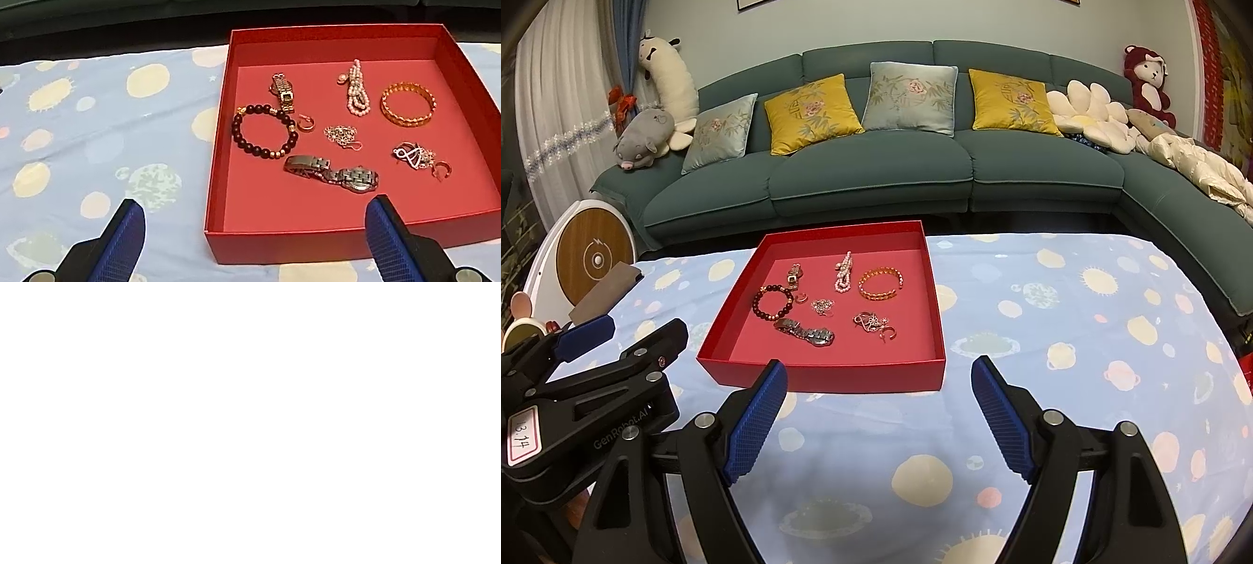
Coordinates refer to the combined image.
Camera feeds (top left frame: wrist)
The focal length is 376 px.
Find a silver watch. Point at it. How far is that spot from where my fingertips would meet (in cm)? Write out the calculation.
Where the fingertips would meet: pixel (256, 207), depth ≈ 13.1 cm
Silver watch: pixel (327, 175), depth ≈ 30.0 cm
Ahead = object depth − fingertip depth = 30.0 − 13.1 = 16.9 cm
Right of the fingertips ≈ 5.8 cm
Down from the fingertips ≈ 1.9 cm
Total distance = √(ahead² + right² + down²) = √(16.9² + 5.8² + 1.9²) = 18.0 cm
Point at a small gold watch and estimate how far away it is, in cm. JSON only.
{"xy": [283, 90], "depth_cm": 37.1}
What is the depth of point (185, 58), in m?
0.448
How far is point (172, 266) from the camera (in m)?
0.255
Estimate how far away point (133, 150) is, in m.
0.343
